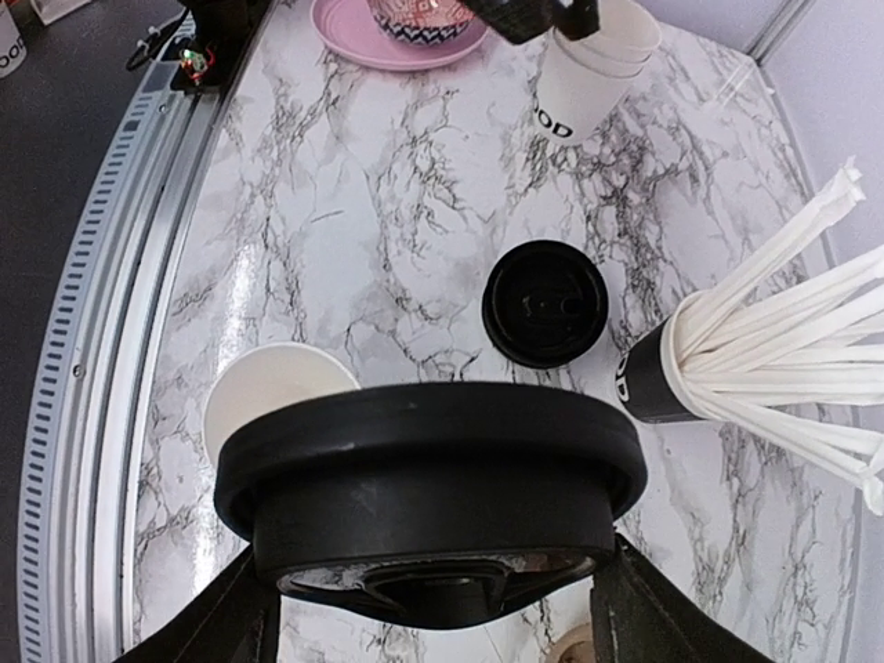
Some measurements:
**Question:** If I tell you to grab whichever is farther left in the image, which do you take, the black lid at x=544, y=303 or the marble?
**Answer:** the marble

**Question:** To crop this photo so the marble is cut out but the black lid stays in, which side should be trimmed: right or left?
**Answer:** left

